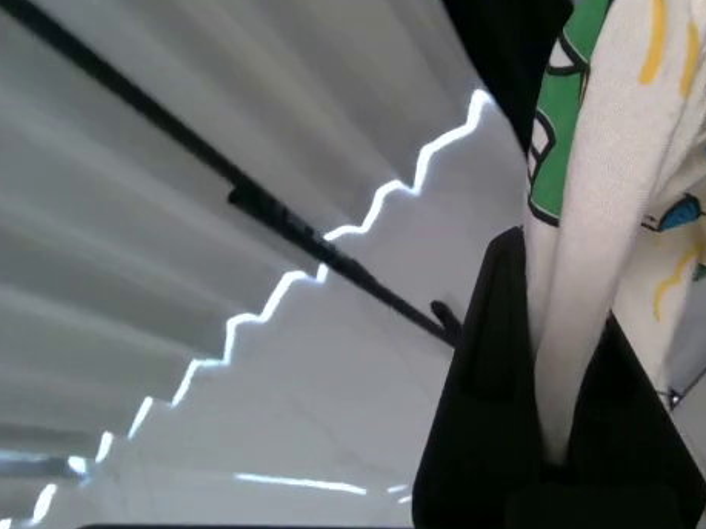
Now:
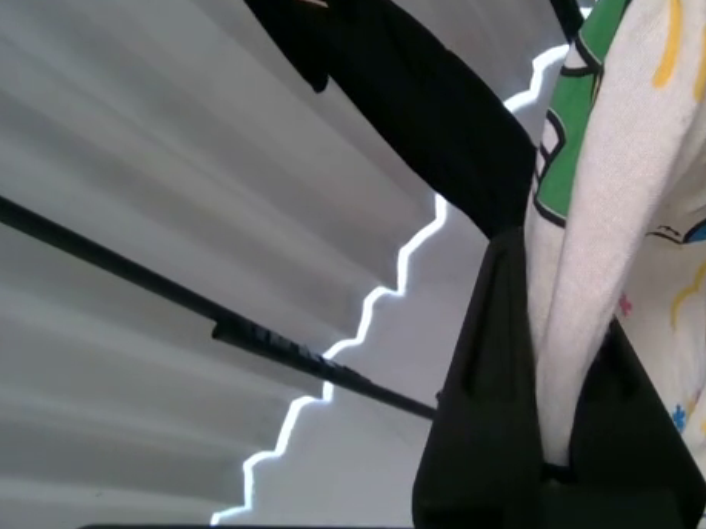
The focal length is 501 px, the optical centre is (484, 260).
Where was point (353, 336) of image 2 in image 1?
[358, 223]
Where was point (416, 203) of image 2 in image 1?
[452, 104]
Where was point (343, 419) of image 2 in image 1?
[334, 302]
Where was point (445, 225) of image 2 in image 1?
[474, 132]
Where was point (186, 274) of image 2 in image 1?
[202, 121]
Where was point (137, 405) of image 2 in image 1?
[133, 242]
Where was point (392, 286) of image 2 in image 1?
[409, 183]
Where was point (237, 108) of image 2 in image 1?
out of view
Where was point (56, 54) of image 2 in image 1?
out of view
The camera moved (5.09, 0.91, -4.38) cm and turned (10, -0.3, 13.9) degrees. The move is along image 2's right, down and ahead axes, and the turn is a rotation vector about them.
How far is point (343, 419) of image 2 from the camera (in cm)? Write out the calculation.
Same point in image 1: (334, 302)
Lens distortion: small
Without the rotation = (334, 302) rotated by (-10, 0.3, -13.9) degrees = (357, 428)
Parallax in x = 357 - 343 = 14 px
Pixels from centre = 357 - 484 = -127 px
Depth = (focal length * move right - pixels from centre * move ahead) / parallax = (501 * 5.09 - (-127) * (-4.38)) / 14 = (2550.09 - 556.26) / 14 = 1993.83 / 14 = 142.4 cm
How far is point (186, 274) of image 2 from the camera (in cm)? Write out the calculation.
Same point in image 1: (202, 121)
Lens distortion: small
Without the rotation = (202, 121) rotated by (-10, 0.3, -13.9) degrees = (197, 280)
Parallax in x = 197 - 186 = 11 px
Pixels from centre = 197 - 484 = -287 px
Depth = (focal length * move right - pixels from centre * move ahead) / parallax = (501 * 5.09 - (-287) * (-4.38)) / 11 = (2550.09 - 1257.06) / 11 = 1293.03 / 11 = 117.5 cm
